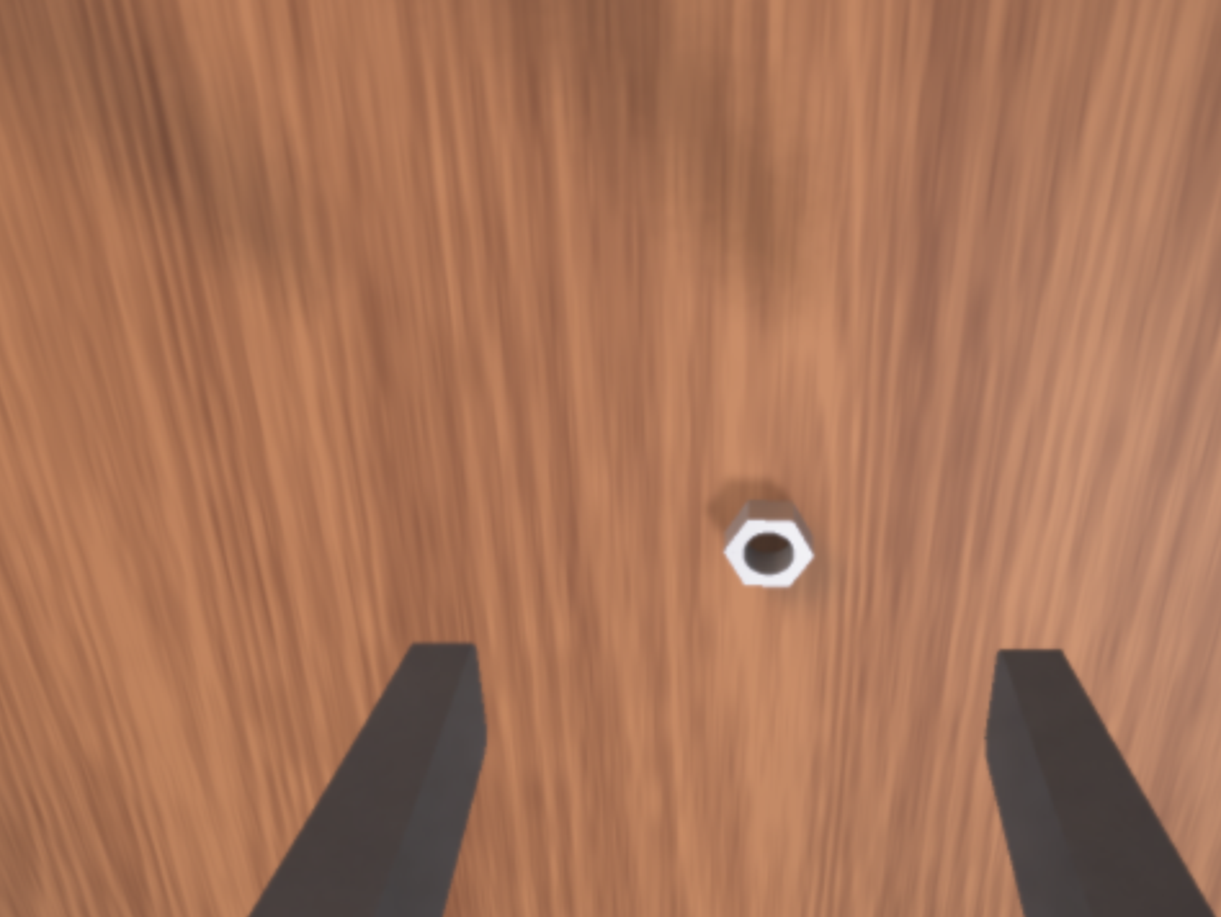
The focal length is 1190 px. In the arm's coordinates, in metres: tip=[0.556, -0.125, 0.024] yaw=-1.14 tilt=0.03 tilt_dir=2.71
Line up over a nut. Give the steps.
Nut: at (774, 562)
Spot straight below the gripper: (746, 461)
Error right in the image ≈ 0.005 m
Error up in the image ≈ -0.018 m
Image right, in the arm's axes = (cos(yaw), sin(yaw)) = (cos(-1.14), sin(-1.14)) = (0.418, -0.909)
Image up, in the arm's axes = (-sin(yaw), cos(yaw)) = (0.909, 0.418)
Move = error right × image right + error up × image up = 0.005 × (0.418, -0.909) + (-0.018) × (0.909, 0.418) = (-0.014, -0.012) m
Target = tip + move = (0.556, -0.125) + (-0.014, -0.012) = (0.542, -0.137) m
Length of the move = √((-0.014)² + (-0.012)²) = 0.018 m
Lined up before moving (within 0.02 m)? 0.018 < 0.02, so yes
